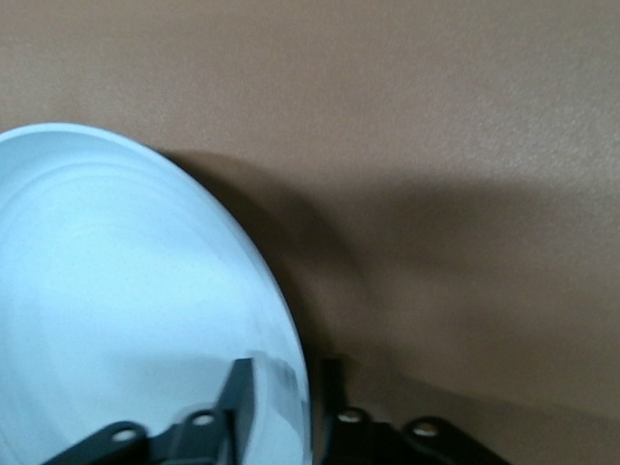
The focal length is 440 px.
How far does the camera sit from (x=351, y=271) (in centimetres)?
15.6

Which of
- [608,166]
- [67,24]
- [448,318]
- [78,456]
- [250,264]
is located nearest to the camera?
[78,456]

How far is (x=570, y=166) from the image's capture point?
128 millimetres

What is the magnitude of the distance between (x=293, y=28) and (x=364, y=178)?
0.198ft

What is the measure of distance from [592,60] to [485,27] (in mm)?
32

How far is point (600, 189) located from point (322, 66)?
0.317ft

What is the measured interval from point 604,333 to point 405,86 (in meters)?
0.098

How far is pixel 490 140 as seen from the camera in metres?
0.135

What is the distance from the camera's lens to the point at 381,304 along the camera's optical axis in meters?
0.153

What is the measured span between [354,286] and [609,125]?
3.64 inches

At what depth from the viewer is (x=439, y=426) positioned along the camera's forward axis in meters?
0.109

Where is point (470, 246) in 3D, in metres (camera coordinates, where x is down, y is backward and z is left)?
(0.005, -0.141, -0.052)

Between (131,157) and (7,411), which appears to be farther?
(7,411)

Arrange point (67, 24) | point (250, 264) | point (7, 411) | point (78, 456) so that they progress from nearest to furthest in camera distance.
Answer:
point (78, 456) → point (250, 264) → point (67, 24) → point (7, 411)

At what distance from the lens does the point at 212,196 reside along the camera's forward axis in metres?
0.169

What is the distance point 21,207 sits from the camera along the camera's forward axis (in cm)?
19.5

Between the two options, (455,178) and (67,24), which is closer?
(455,178)

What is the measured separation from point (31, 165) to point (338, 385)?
15.5 centimetres

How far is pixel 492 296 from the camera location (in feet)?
0.459

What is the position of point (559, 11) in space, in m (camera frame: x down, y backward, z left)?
(-0.065, -0.125, -0.074)

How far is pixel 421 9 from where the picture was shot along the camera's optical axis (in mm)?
139

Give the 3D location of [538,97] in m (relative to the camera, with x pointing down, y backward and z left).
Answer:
(-0.041, -0.129, -0.069)
